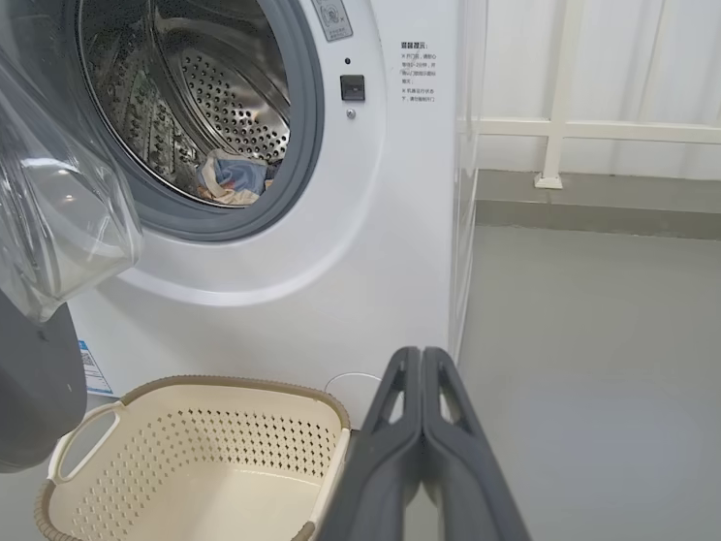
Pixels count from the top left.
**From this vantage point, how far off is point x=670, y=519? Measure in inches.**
18.9 in

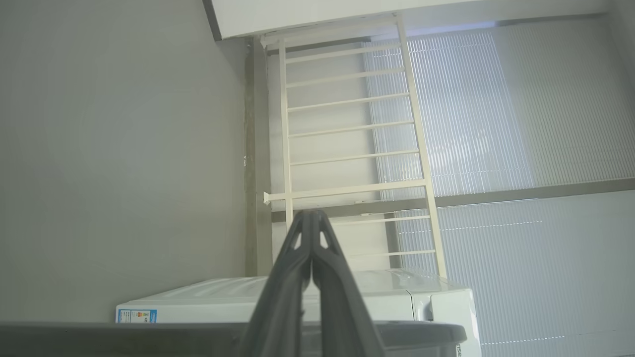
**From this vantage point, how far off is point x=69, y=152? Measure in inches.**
17.9 in

